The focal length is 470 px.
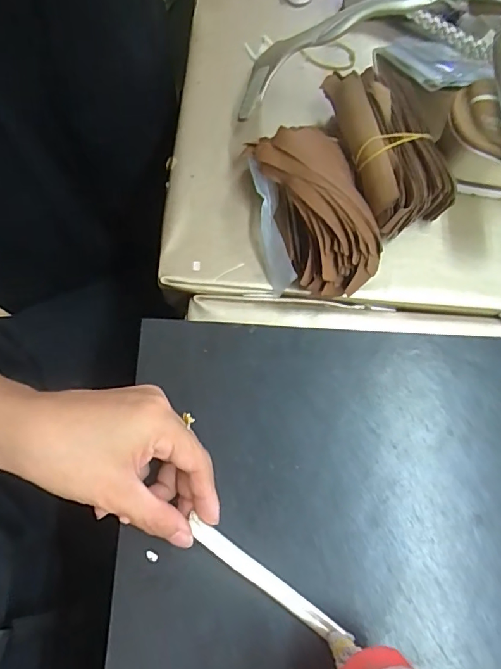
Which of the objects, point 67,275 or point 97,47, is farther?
point 67,275

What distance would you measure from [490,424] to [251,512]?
6.92 inches

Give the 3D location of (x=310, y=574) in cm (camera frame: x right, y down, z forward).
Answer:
(3.7, 15.0, 29.5)

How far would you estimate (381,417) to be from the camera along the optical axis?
325 mm

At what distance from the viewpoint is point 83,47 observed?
334mm

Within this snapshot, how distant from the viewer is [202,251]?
38.0 centimetres

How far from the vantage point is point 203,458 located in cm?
26.3

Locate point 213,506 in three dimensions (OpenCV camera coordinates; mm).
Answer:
(-21, 99, 274)

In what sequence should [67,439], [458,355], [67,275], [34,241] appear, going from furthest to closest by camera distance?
1. [67,275]
2. [34,241]
3. [458,355]
4. [67,439]

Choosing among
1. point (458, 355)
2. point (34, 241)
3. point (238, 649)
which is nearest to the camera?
point (238, 649)

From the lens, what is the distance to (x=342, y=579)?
0.294 metres

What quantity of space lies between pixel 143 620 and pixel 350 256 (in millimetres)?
265

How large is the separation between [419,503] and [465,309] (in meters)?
0.161

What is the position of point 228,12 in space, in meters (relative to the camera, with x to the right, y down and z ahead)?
(-0.022, -0.322, 0.473)

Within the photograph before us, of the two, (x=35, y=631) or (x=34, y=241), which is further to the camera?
(x=34, y=241)

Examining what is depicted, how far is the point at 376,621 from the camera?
284 millimetres

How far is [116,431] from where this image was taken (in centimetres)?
24.2

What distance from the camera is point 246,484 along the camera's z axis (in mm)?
309

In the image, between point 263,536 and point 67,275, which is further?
point 67,275

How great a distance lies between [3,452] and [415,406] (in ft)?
0.839

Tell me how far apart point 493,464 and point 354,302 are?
0.492 ft

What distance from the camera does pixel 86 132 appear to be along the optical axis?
0.387 metres

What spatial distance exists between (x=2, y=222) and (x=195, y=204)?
17.6 cm
